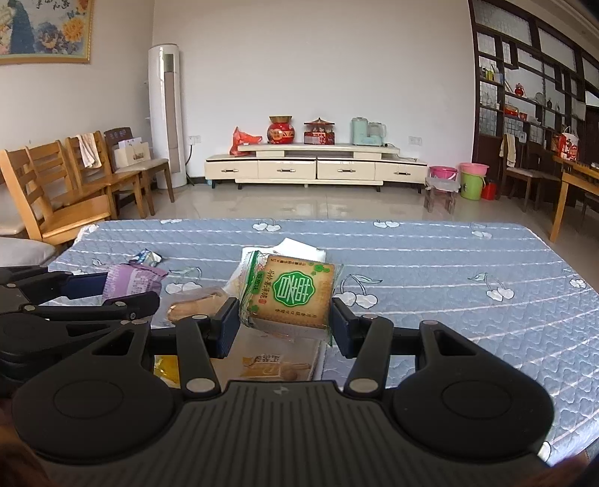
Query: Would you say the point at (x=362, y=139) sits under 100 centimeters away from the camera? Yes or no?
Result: no
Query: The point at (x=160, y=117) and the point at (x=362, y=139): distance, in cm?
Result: Around 227.4 centimeters, point to point.
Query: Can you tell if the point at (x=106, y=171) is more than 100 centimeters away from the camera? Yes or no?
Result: yes
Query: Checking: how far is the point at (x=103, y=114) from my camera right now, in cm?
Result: I'd say 208.7 centimeters.
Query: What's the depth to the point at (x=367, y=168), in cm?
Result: 285.3 centimeters from the camera.
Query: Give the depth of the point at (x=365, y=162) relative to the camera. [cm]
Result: I'd say 283.2 centimeters.
